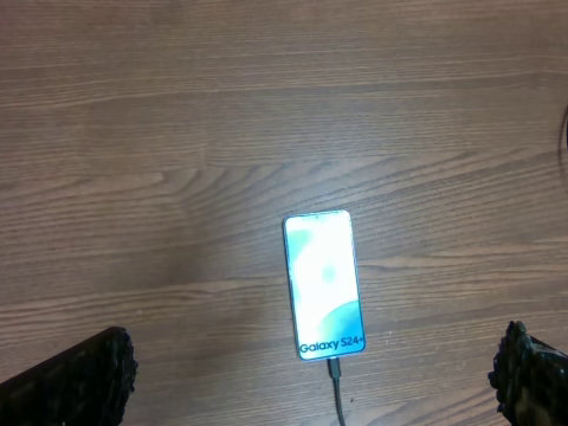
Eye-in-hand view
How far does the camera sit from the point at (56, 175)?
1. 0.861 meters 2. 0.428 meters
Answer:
2
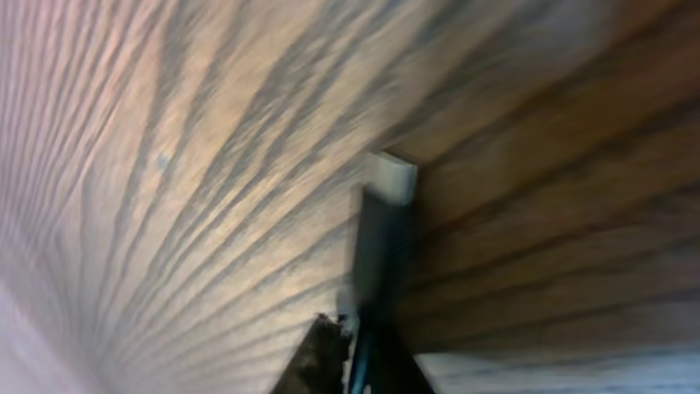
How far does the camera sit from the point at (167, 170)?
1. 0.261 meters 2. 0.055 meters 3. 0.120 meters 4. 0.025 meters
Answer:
3
